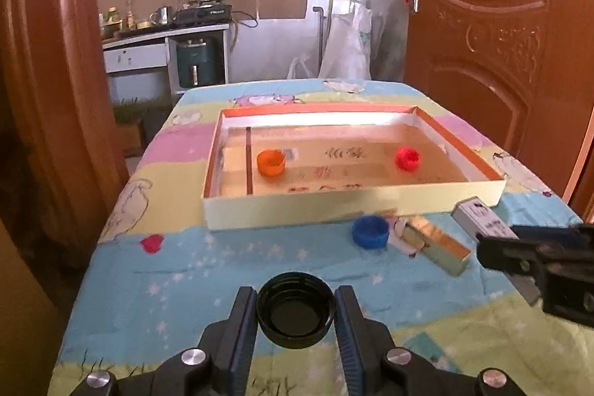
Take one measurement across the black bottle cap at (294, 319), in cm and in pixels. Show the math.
Actual span ≈ 3.1 cm
Endpoints: (293, 349), (297, 272)
Apparent span = sqrt((297 - 293)^2 + (349 - 272)^2) = 77 px
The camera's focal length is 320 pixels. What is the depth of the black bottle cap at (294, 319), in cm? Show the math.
Depth = focal length * actual span / apparent span = 320 * 3.1 / 77 = 12.9 cm
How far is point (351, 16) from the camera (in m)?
1.384
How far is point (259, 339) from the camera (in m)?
0.187
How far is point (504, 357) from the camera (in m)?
0.165
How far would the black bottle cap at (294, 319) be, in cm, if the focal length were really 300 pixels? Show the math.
Depth = focal length * actual span / apparent span = 300 * 3.1 / 77 = 12.1 cm
